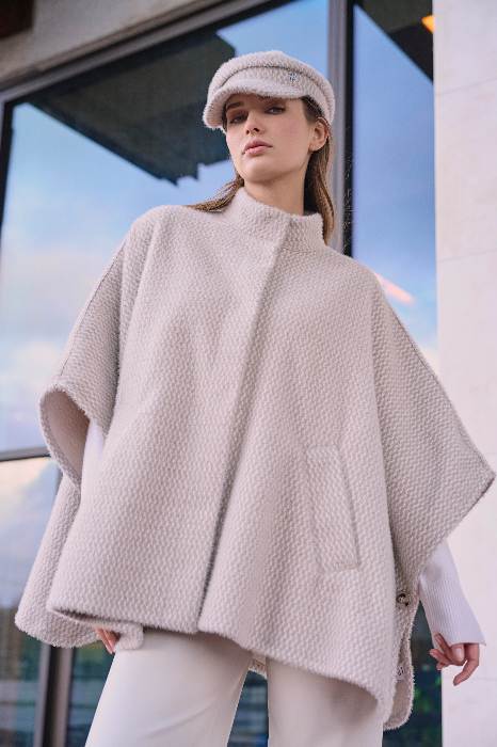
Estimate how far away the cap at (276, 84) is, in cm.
163.0
